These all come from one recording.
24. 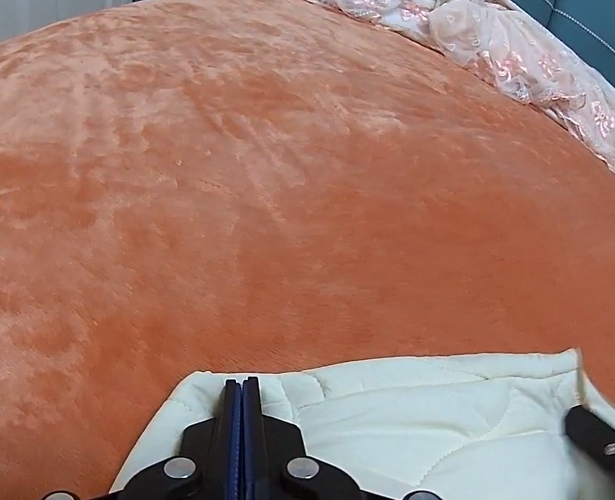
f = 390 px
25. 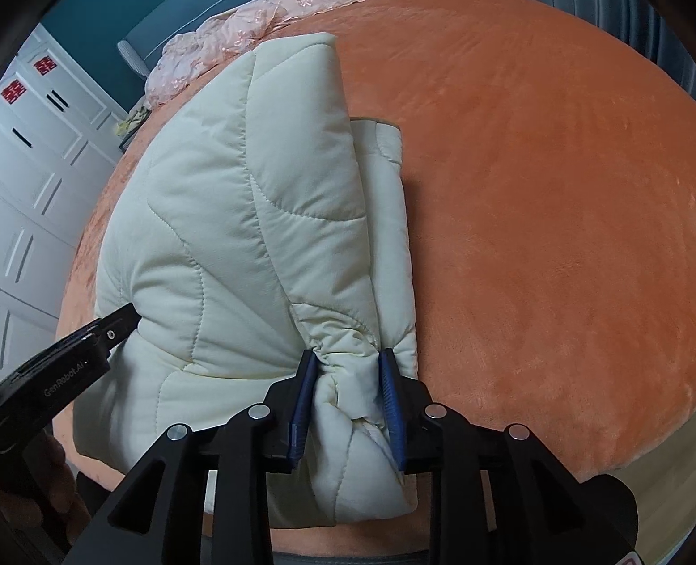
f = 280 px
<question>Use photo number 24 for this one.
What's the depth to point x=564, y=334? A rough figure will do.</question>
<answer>188 millimetres.</answer>
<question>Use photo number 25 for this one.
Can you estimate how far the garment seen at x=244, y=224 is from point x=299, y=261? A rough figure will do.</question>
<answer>26 millimetres.</answer>
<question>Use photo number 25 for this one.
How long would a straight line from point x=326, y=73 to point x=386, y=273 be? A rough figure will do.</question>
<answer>91 millimetres.</answer>
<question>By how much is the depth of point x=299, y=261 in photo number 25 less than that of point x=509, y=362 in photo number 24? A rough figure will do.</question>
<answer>56 millimetres.</answer>
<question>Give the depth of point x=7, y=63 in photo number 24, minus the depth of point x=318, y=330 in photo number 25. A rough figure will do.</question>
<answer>107 millimetres.</answer>
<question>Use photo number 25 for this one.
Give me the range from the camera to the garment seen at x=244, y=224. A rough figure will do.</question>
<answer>99 millimetres.</answer>
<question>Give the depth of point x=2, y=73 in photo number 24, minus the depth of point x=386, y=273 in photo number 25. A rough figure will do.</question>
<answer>81 millimetres.</answer>
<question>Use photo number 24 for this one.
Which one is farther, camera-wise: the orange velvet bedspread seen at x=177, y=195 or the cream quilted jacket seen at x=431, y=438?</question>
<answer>The orange velvet bedspread.</answer>
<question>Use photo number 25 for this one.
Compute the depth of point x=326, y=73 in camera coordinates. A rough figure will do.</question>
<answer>92 millimetres.</answer>
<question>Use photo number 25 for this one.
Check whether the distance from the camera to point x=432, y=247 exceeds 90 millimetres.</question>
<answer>Yes.</answer>
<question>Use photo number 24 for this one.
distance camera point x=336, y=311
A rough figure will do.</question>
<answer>143 millimetres.</answer>
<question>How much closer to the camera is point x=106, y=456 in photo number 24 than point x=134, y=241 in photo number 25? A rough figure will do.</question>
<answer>36 millimetres.</answer>
